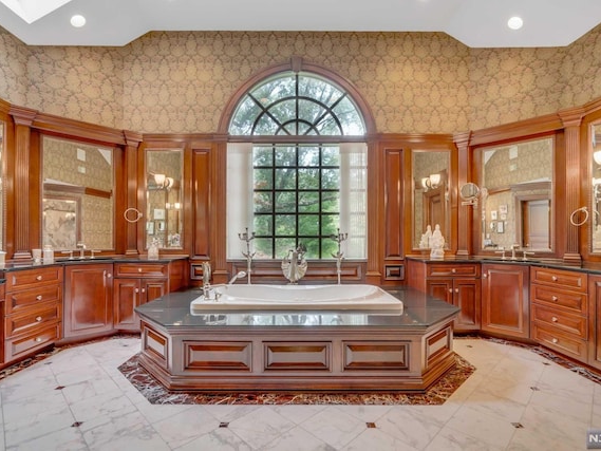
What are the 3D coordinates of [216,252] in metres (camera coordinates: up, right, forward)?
(-0.36, -1.10, 4.03)

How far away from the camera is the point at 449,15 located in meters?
3.75

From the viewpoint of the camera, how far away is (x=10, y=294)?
107 inches

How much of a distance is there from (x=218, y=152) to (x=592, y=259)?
442 cm

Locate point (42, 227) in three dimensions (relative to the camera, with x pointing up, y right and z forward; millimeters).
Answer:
(-24, -2962, 3541)

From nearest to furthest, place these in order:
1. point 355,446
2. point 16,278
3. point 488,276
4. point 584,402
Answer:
point 355,446
point 584,402
point 16,278
point 488,276

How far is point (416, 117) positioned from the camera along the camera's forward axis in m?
4.12

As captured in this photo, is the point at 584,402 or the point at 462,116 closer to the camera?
the point at 584,402

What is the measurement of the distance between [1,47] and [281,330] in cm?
413

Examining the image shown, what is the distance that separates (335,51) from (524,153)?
269 centimetres

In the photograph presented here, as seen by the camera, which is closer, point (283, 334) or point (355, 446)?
point (355, 446)

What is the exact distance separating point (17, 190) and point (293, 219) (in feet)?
10.2

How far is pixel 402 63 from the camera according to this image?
4117 mm

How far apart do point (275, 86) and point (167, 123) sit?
153 cm

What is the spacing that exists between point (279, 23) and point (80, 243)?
12.1 ft

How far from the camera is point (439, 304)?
9.54 ft

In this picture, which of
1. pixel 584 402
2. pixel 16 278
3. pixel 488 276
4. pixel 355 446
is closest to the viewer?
pixel 355 446

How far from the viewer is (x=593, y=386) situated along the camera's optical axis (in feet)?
8.04

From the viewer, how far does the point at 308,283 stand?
150 inches

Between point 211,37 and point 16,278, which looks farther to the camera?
point 211,37

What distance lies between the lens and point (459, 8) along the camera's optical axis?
11.9 feet

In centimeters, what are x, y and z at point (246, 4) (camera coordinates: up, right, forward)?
(257, -63, 361)

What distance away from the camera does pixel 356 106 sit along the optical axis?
4.12 metres
